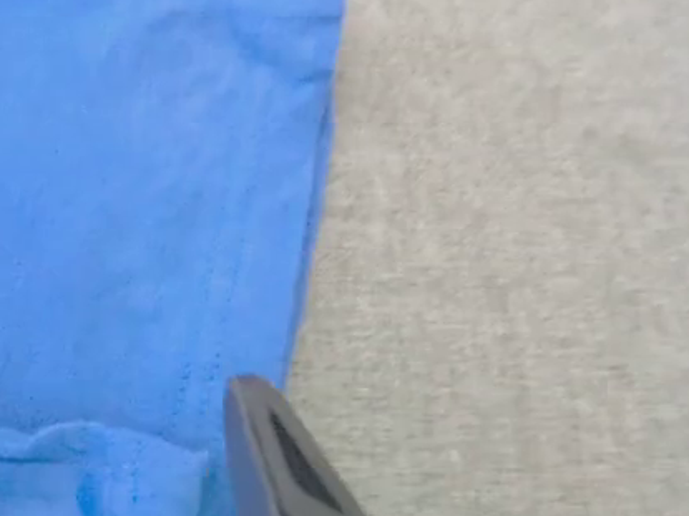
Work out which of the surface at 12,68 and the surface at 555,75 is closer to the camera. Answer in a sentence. Of the surface at 555,75 and the surface at 12,68, the one nearer the lens is the surface at 12,68.
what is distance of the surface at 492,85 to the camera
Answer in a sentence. The depth of the surface at 492,85 is 22.2cm.
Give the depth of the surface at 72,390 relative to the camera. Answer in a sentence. The scene depth at the surface at 72,390 is 15.1cm.
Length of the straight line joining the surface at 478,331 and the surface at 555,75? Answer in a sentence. In the real scene, the surface at 478,331 and the surface at 555,75 are separated by 7.6cm, point to point.
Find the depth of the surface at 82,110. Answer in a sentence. The surface at 82,110 lies at roughly 17.6cm from the camera.
